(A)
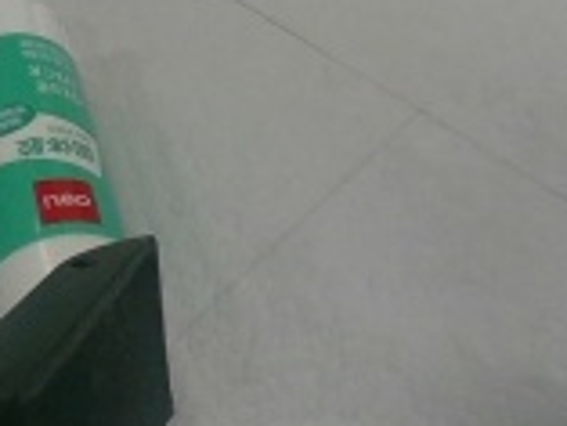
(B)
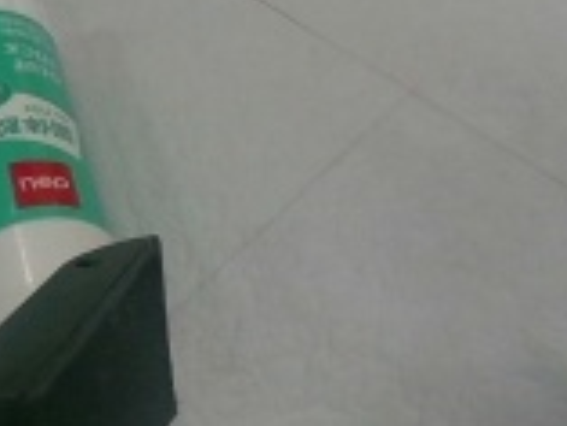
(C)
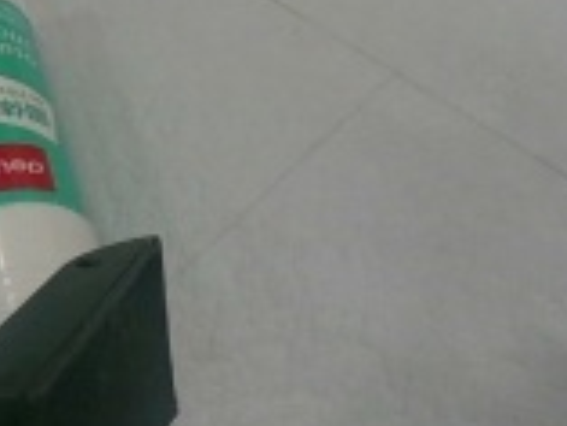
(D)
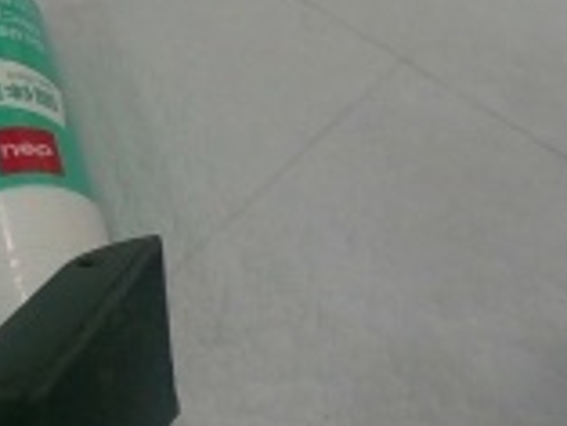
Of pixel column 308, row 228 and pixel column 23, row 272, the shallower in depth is pixel column 23, row 272.
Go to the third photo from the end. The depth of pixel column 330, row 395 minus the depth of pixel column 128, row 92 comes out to -4.9 cm.
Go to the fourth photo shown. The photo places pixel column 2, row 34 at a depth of 15.4 cm.
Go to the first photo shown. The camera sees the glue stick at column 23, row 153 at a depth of 15.1 cm.
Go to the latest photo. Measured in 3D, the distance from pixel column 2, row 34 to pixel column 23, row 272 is 5.4 cm.
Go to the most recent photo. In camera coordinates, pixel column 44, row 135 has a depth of 14.1 cm.
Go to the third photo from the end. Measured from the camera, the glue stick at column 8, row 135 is 14.5 cm away.
